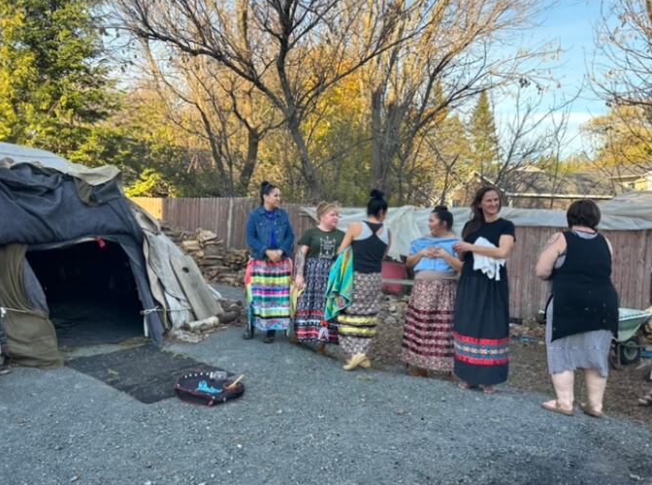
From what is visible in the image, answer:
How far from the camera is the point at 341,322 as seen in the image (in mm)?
5032

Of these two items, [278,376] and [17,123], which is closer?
[278,376]

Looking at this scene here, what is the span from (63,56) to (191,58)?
20.7 feet

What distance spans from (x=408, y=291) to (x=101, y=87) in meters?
14.8

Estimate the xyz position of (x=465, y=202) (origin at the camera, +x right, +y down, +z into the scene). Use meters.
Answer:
(3.68, -1.07, 13.98)

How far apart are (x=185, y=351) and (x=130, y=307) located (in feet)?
9.26

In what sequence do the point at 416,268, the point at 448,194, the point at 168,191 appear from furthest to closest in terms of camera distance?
1. the point at 168,191
2. the point at 448,194
3. the point at 416,268

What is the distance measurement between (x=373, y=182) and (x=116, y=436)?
8891mm

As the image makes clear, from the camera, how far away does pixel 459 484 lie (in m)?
3.02

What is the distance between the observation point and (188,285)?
263 inches

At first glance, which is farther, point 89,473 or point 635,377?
point 635,377

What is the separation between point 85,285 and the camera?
9.27 metres

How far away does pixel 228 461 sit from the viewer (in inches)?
127

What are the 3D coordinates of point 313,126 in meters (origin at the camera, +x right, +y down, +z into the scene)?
(-0.32, -3.06, 13.83)

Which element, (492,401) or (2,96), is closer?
(492,401)

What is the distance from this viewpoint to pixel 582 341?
154 inches

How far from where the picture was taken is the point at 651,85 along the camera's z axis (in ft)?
27.8

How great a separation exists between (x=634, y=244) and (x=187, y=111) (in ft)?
44.4

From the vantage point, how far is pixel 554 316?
3899 millimetres

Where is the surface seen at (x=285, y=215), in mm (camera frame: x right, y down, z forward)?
(-464, -307, 6011)

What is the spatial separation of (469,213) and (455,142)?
18.1 ft

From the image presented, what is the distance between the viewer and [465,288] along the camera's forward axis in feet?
14.5

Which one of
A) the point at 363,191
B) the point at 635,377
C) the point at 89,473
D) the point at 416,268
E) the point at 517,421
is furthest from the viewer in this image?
the point at 363,191
